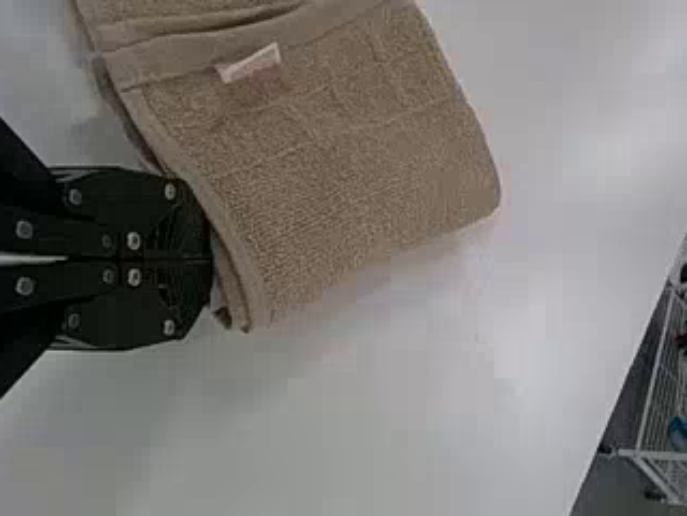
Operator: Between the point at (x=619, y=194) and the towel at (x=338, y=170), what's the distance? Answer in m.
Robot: 0.30 meters
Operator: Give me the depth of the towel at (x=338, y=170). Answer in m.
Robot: 0.26 meters
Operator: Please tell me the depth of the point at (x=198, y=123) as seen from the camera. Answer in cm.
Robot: 24 centimeters
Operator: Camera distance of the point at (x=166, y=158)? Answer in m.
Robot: 0.23 meters
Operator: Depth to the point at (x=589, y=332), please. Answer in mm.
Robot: 346 millimeters
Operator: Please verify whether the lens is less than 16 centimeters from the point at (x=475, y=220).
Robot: no
